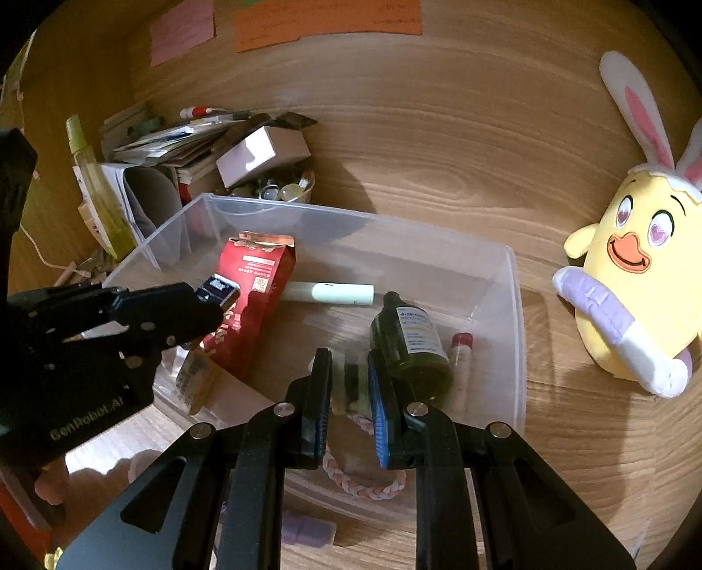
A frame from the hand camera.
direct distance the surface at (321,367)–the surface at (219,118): 0.280 meters
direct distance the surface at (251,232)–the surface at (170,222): 0.072 meters
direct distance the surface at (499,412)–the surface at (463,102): 0.242 meters
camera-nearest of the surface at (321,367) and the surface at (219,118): the surface at (321,367)
